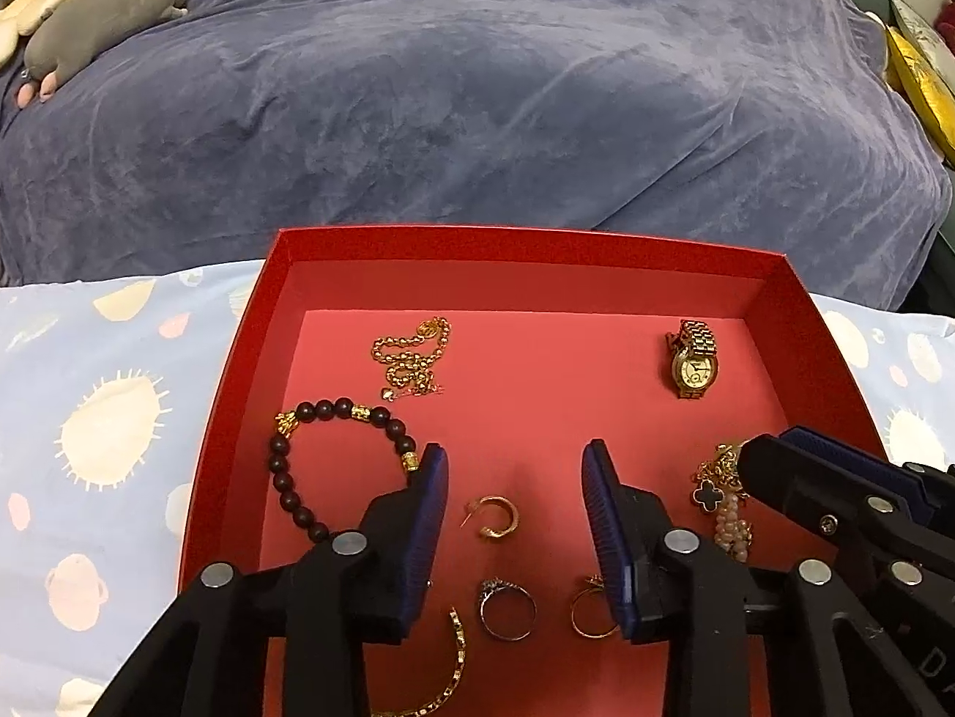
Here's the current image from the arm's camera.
Q: In the real world, how long is the gold watch? Use cm. Round it.
A: 4
Q: Say how far the gold watch at pixel (x=693, y=359) is from the red tray at pixel (x=523, y=258). Use cm. Round it.
A: 9
Q: Which one is farther, camera-wise: the blue-covered sofa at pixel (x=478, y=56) or the red tray?
A: blue-covered sofa
Q: How far is the gold watch from where the picture was taken? Use cm. Round it.
A: 19
